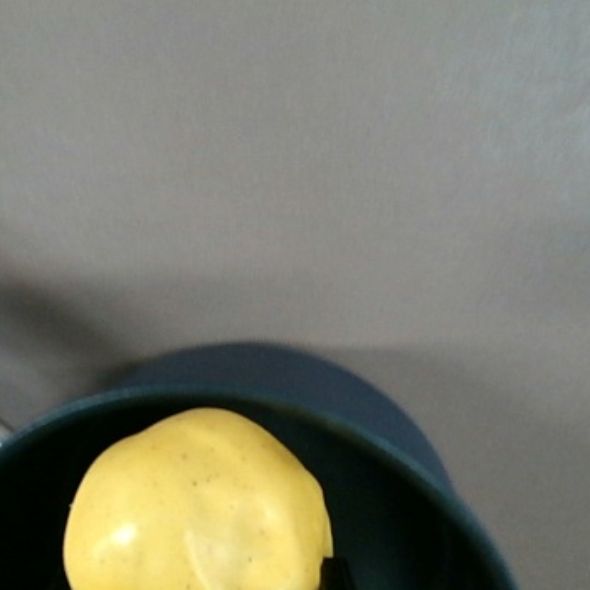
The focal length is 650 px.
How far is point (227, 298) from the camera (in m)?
0.231
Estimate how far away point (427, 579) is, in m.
0.239
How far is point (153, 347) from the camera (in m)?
0.238
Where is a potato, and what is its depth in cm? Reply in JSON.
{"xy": [197, 535], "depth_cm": 12.5}
